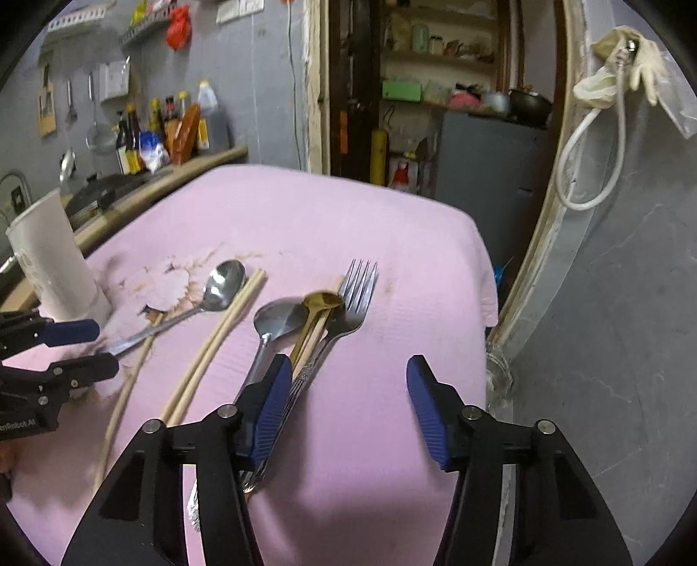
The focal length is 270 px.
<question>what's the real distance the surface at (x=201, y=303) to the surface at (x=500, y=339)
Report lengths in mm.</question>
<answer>1047mm</answer>
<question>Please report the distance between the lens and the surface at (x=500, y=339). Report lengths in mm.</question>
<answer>924mm</answer>
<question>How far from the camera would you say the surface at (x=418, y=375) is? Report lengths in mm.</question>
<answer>104mm</answer>
